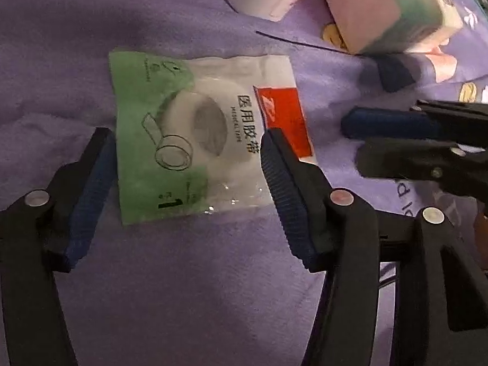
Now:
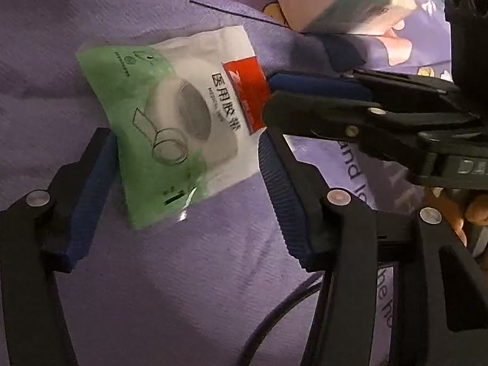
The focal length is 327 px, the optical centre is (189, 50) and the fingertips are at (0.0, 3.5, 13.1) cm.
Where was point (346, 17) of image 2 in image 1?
[400, 38]
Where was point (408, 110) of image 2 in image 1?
[475, 143]
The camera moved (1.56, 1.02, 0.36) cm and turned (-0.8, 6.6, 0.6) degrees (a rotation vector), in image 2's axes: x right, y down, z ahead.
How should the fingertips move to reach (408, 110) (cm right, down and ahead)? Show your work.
Same point in image 1: (475, 143)
Lens distortion: too large to triangulate
Depth by eye ≈ 15.5 cm
Right of the camera ≈ 12.6 cm
Down from the camera ≈ 3.4 cm
Offset = (right, down, depth) − fingertips = (12.6, 3.4, 15.5) − (0.0, 3.5, 13.1) = (12.6, -0.1, 2.4) cm
Between the fingers? no
